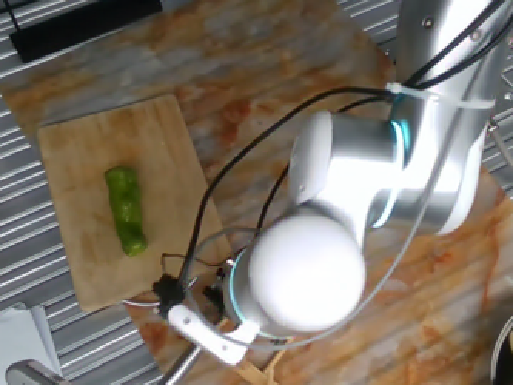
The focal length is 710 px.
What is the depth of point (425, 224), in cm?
63.8
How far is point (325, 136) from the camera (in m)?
0.602
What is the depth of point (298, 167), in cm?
59.5
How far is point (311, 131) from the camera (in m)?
0.603
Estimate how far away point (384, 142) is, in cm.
61.3
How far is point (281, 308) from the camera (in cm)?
51.6
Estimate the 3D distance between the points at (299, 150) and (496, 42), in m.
0.182
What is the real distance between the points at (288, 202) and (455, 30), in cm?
19.1
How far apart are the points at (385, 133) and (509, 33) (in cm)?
12.9
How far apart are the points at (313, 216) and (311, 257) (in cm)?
3.3
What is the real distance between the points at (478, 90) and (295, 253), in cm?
21.4
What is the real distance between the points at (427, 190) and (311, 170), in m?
0.107
